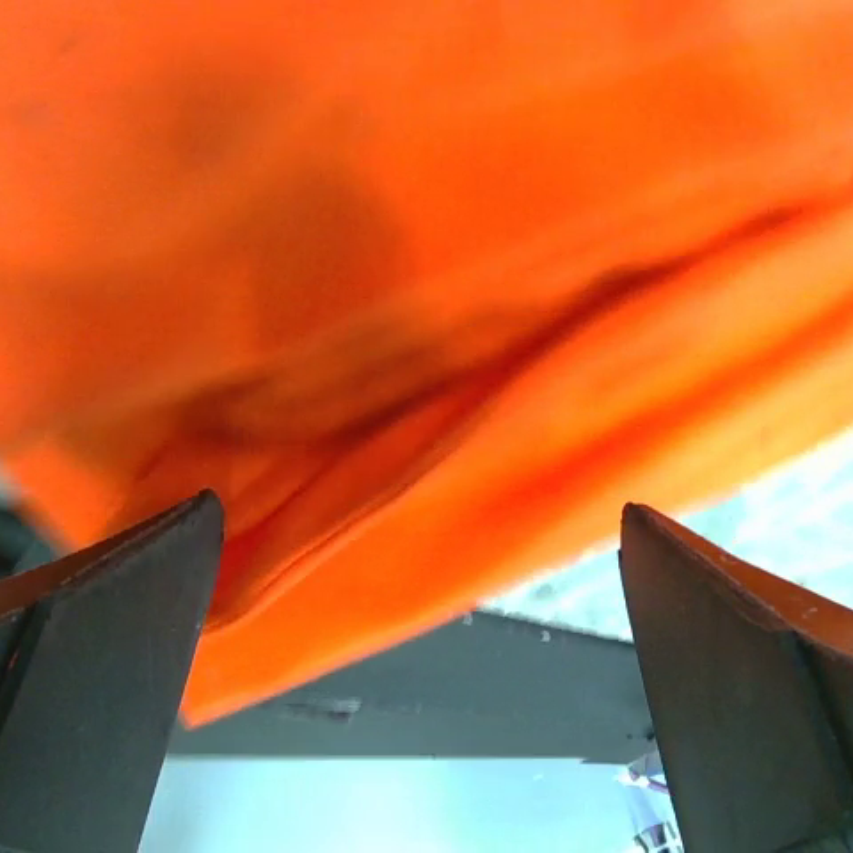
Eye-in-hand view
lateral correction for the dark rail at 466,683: right
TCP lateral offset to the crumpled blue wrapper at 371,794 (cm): can't see any crumpled blue wrapper
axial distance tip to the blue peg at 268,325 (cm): can't see any blue peg
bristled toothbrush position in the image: bristled toothbrush not visible
